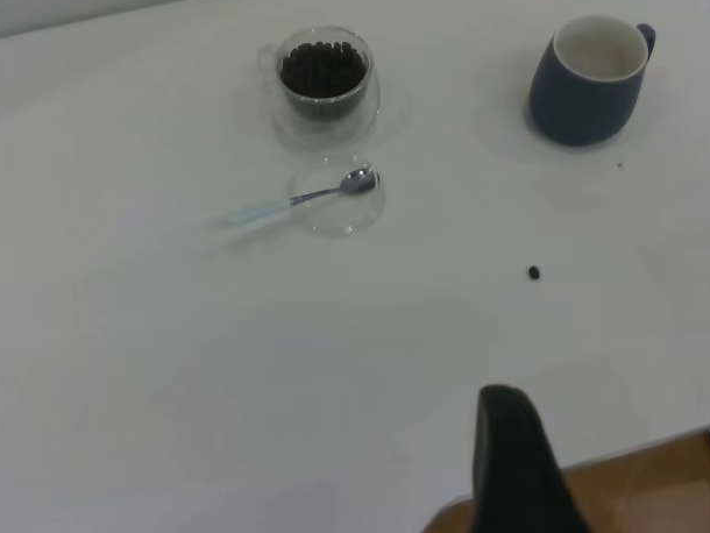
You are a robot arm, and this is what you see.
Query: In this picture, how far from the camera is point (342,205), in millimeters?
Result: ~640mm.
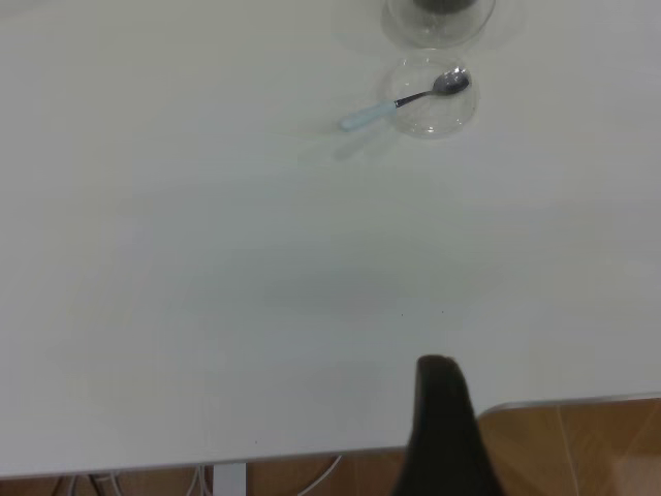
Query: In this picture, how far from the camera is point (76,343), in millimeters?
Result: ~486mm.
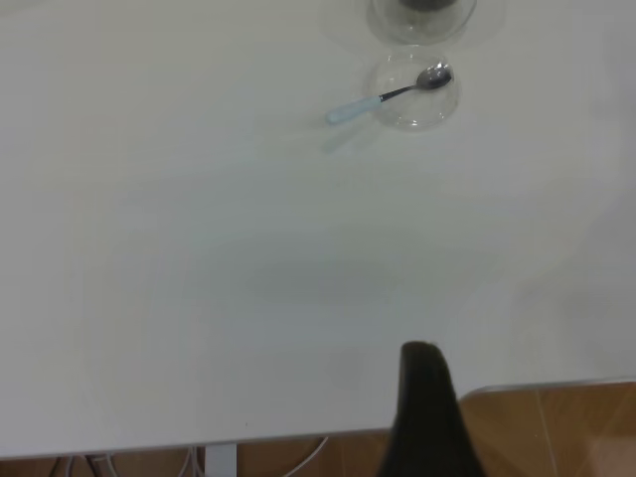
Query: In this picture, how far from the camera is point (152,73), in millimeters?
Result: ~595mm.
